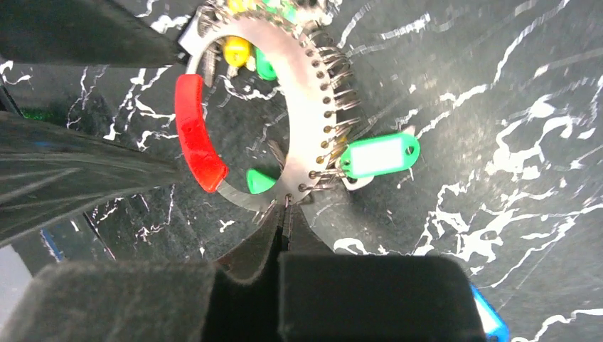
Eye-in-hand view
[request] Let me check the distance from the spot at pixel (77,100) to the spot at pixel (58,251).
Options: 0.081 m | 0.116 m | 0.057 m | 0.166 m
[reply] 0.166 m
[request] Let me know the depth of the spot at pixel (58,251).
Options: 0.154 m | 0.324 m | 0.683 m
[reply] 0.324 m
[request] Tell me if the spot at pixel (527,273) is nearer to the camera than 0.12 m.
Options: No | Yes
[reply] No
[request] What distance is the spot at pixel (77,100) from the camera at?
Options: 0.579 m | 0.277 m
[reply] 0.277 m
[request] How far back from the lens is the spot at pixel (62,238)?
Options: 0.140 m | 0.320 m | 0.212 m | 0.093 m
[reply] 0.320 m
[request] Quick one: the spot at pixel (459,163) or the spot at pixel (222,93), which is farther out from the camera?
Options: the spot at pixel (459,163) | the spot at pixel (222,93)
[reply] the spot at pixel (222,93)
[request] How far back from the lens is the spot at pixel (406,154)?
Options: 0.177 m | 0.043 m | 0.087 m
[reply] 0.177 m
